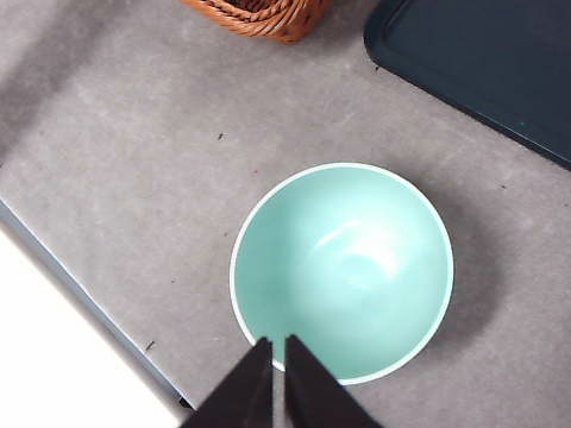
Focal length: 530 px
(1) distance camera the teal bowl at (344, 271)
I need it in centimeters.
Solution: ~33.2 cm
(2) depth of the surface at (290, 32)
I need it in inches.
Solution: ~15.0 in
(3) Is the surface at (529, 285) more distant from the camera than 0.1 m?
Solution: yes
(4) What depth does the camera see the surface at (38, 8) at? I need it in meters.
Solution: ~0.507 m
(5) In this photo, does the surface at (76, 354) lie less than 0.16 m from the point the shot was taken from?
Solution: no
